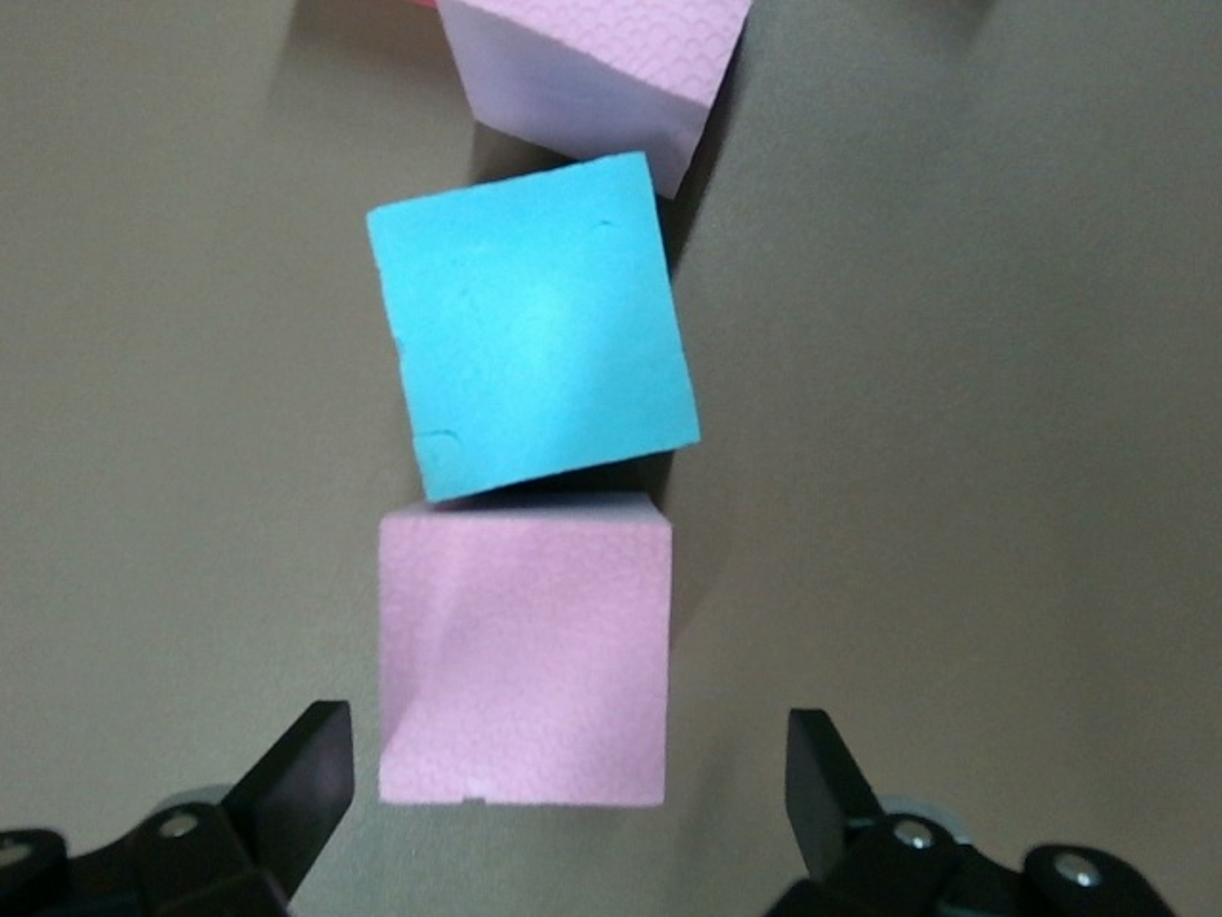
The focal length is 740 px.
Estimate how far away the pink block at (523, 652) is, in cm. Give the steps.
Physical size: about 5.9 cm
Endpoints: (379, 652), (669, 652)
Apparent size = 669 - 379 = 290 px
Depth = focal length * physical size / apparent size = 740 * 5.9 / 290 = 15.1 cm
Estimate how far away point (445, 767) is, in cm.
15.2
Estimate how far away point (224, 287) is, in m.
0.208
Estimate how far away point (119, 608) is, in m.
0.212
